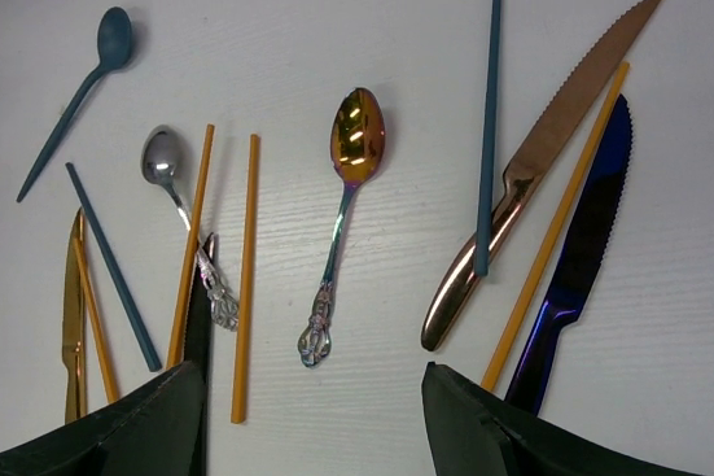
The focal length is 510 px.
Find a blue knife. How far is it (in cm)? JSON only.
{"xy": [586, 243], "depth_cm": 25.4}
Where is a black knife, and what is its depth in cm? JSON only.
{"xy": [200, 321], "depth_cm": 33.7}
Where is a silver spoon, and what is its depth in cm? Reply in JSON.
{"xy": [162, 152], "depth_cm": 35.1}
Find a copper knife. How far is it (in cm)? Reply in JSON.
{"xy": [548, 136], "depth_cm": 26.6}
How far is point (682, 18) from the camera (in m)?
0.25
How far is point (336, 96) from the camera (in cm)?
31.7
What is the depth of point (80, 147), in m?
0.40
